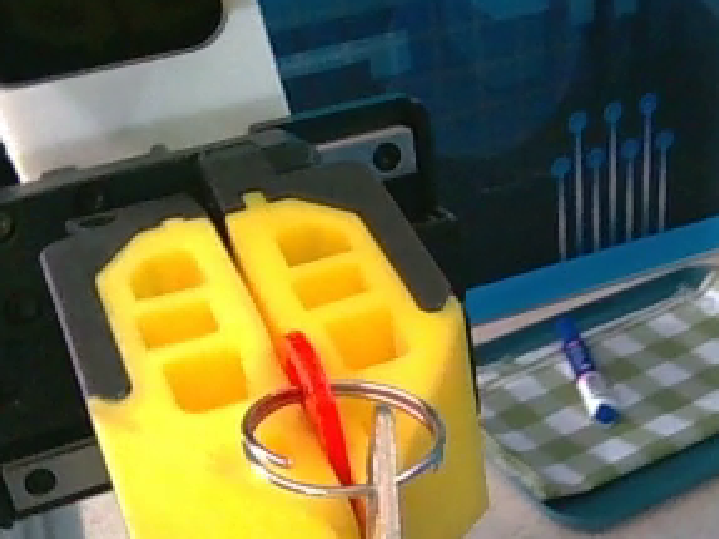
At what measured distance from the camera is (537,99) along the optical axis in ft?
2.83

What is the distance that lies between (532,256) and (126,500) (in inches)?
32.76

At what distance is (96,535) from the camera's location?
668 mm

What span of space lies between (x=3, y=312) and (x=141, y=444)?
0.200ft

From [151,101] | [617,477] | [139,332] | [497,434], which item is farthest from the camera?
[497,434]

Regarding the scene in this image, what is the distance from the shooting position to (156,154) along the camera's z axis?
17.6cm

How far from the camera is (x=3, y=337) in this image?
0.558 feet

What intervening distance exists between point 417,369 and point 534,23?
753 millimetres

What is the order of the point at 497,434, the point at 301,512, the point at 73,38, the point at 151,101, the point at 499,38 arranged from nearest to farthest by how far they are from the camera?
1. the point at 301,512
2. the point at 73,38
3. the point at 151,101
4. the point at 497,434
5. the point at 499,38

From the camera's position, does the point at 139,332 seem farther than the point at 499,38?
No

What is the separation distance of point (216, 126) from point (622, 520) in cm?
50.4

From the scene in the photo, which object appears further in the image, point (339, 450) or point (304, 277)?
point (304, 277)

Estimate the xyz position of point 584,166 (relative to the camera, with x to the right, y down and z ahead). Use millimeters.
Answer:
(208, -94, 911)

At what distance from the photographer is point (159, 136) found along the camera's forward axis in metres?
0.18

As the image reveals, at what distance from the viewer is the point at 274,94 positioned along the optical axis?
190 mm

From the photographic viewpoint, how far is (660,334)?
2.561 ft

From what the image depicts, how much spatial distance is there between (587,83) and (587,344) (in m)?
0.24

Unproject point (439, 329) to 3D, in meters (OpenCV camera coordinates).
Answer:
(0.011, 0.008, 0.134)

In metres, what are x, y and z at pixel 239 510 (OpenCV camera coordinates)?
(-0.014, 0.029, 0.116)

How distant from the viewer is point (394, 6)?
787 mm

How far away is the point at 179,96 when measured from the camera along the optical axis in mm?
180

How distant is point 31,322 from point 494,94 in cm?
71.6
